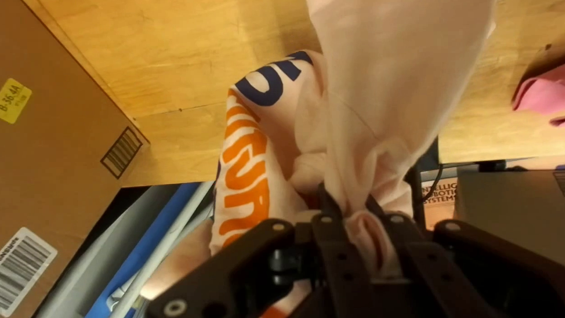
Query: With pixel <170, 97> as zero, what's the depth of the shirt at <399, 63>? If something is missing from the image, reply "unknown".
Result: -30.6 cm
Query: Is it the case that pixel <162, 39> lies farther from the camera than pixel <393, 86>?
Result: Yes
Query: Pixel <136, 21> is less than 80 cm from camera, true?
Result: Yes
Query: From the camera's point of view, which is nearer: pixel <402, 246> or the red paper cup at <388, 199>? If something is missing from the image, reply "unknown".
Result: unknown
